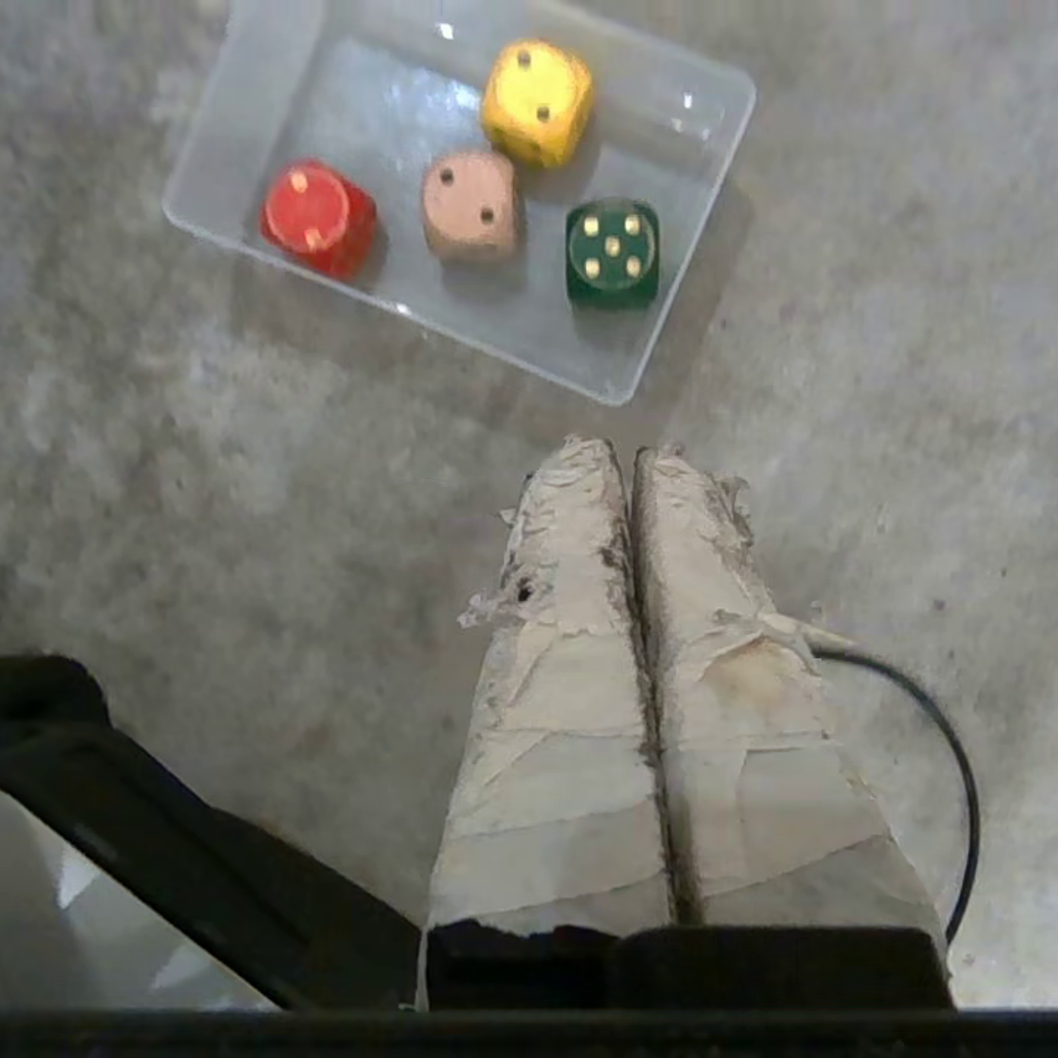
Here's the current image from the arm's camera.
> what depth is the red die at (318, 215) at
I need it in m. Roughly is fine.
0.51 meters
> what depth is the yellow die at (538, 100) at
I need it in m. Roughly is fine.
0.49 meters
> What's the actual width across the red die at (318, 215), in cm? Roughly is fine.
6 centimeters
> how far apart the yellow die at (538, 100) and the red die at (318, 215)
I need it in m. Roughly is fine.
0.13 meters
